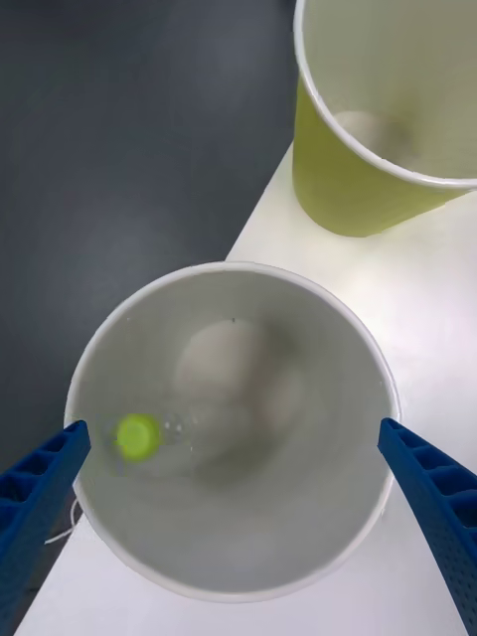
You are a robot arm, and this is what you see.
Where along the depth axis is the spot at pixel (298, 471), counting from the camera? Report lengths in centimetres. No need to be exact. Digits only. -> 36
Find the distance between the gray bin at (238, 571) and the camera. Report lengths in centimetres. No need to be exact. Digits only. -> 25
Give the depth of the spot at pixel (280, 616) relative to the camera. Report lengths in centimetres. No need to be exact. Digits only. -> 46
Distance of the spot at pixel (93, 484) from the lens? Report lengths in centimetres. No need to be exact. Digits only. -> 25
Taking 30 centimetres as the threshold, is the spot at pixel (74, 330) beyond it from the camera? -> Yes
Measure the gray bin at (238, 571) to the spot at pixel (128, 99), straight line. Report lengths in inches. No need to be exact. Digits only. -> 21
